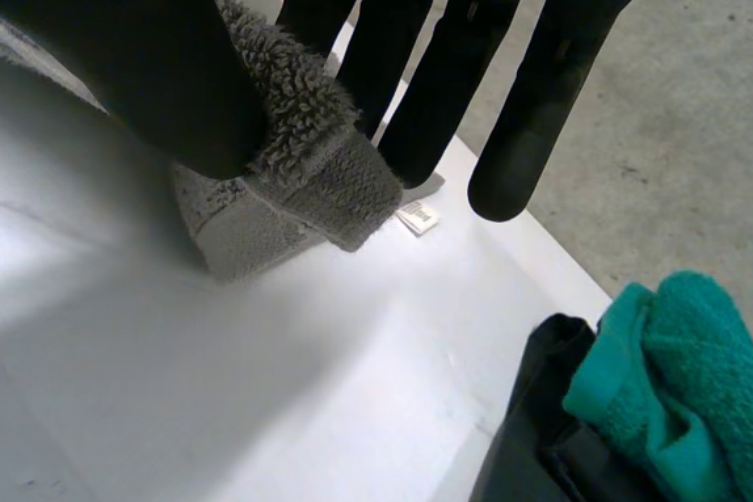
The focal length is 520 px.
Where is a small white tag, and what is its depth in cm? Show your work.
Location: (420, 219)
Endpoints: (407, 205), (429, 229)
Apparent span = √((429 - 407)² + (229 - 205)²) = 33 px
Actual span ≈ 2.3 cm
Distance = focal length · actual span / apparent span = 520 · 2.3 / 33 = 36.2 cm
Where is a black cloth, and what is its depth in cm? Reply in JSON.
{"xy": [539, 444], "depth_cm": 24.5}
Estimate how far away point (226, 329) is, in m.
0.19
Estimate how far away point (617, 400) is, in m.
0.22
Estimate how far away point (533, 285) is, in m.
0.42
